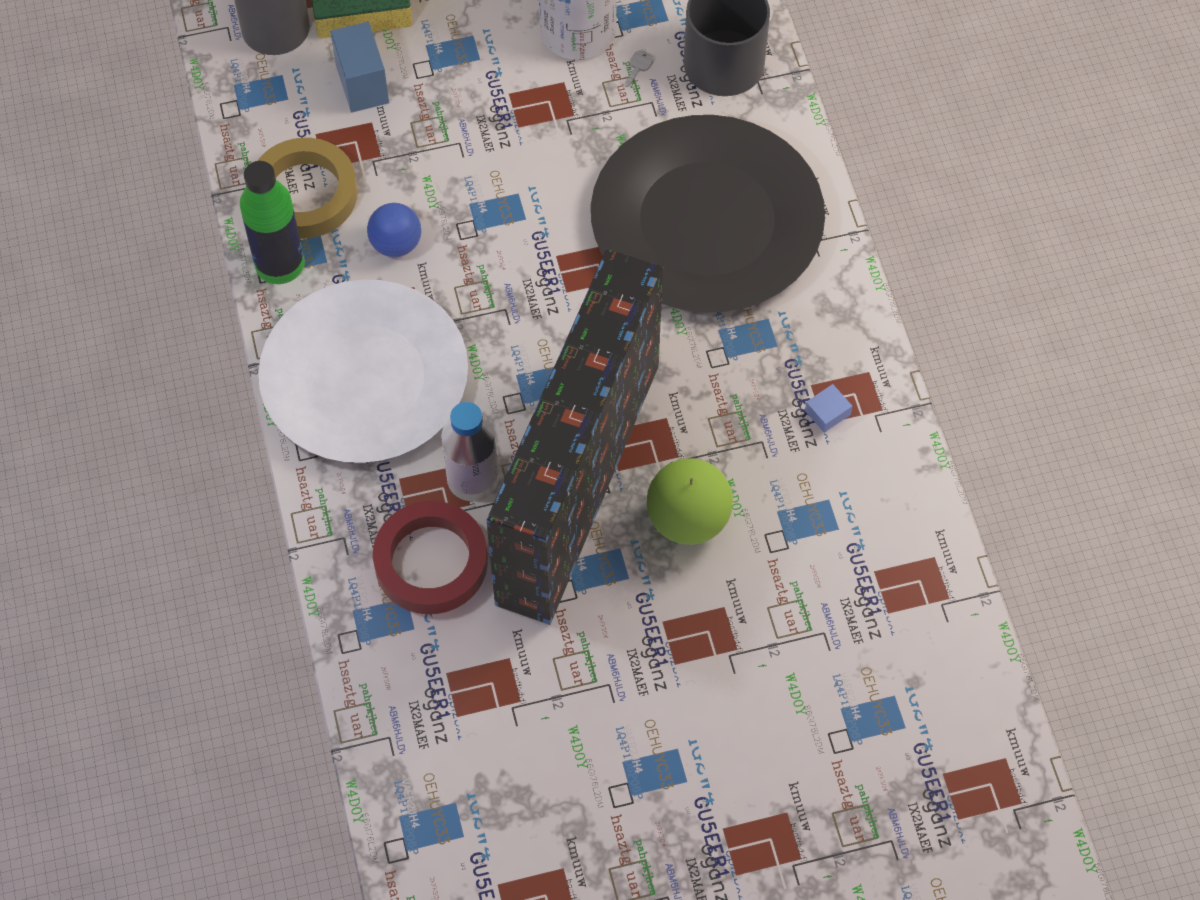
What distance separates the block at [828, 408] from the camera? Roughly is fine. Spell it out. two hundred thirty-one centimetres
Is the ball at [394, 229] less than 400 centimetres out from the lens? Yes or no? yes
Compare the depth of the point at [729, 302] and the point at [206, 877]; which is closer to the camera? the point at [729, 302]
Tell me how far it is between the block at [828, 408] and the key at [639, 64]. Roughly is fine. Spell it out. forty-seven centimetres
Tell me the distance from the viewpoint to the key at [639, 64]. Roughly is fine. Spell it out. two hundred fifty-two centimetres
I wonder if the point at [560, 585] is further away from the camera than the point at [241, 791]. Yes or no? no
